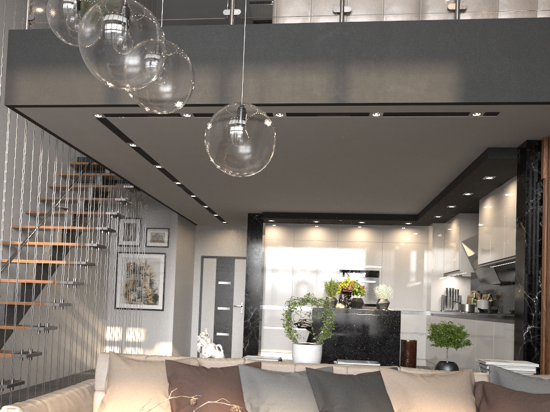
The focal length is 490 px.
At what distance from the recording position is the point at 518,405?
7.82 ft

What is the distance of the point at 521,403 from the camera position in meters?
2.38

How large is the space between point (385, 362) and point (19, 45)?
4262 mm

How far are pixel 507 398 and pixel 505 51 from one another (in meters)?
2.43

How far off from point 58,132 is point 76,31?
120 inches

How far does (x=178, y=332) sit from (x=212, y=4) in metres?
5.85

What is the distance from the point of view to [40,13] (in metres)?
4.18

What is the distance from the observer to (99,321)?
26.1 feet

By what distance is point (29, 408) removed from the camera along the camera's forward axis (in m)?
2.37

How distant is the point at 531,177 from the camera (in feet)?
13.9

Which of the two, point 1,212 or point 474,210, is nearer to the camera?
point 1,212

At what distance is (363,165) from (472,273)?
287 cm

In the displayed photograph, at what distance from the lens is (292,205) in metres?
7.39

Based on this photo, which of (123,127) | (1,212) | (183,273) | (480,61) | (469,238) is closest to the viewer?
(480,61)

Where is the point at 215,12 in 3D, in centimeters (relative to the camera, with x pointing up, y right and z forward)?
(146, -46, 403)

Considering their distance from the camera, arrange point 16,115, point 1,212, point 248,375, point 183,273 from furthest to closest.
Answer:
point 183,273 → point 16,115 → point 1,212 → point 248,375

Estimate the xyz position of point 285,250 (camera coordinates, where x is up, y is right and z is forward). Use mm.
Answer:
(-758, 180, 8291)

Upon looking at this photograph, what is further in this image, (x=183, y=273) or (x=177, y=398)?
(x=183, y=273)

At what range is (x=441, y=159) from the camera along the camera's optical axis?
16.2 feet

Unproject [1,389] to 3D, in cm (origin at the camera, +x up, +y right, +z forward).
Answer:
(-149, -224, 381)

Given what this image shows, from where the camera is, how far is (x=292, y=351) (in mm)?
3297

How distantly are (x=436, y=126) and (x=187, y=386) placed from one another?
2.81 metres

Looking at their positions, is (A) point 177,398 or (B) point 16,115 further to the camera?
(B) point 16,115
